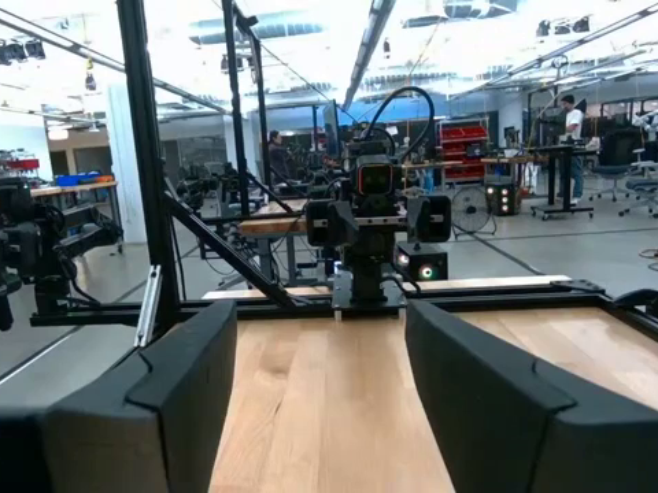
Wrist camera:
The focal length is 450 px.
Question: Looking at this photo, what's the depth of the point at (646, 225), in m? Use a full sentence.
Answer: The point at (646, 225) is at a depth of 5.35 m.

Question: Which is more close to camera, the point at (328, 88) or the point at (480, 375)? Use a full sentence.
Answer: Of the point at (328, 88) and the point at (480, 375), the one in front from the camera's view is the point at (480, 375).

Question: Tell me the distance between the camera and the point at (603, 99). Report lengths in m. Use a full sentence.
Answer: The point at (603, 99) is at a depth of 5.83 m.

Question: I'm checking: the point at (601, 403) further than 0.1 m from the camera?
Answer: no

